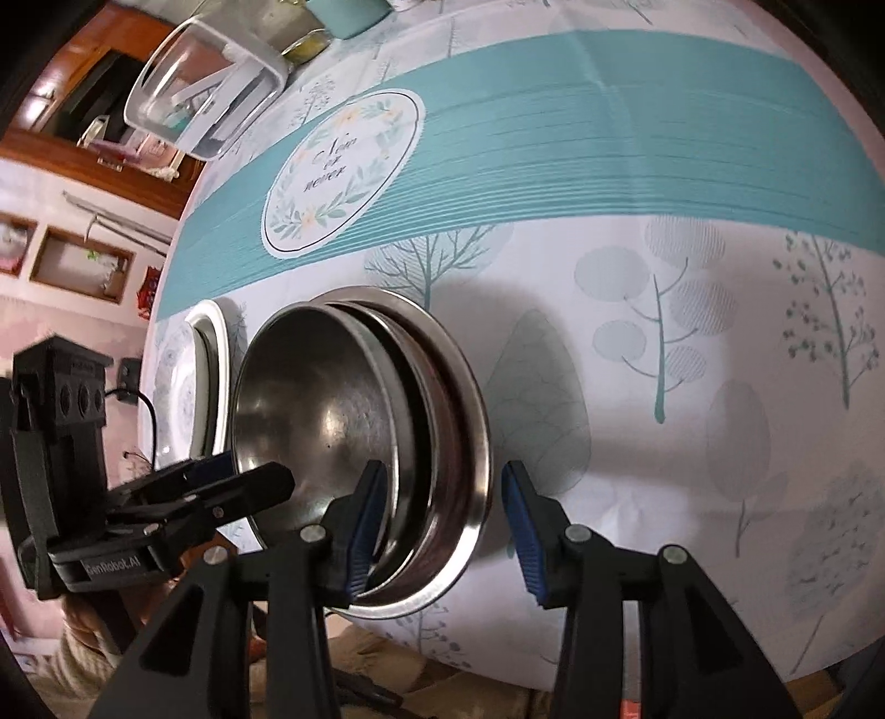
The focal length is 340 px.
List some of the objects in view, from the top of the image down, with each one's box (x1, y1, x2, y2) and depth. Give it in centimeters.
stainless steel bowl: [313, 286, 492, 619], 10.8 cm
white plate: [185, 300, 231, 455], 29.6 cm
stainless steel bowl: [231, 303, 417, 546], 14.8 cm
white plate: [153, 323, 210, 467], 31.4 cm

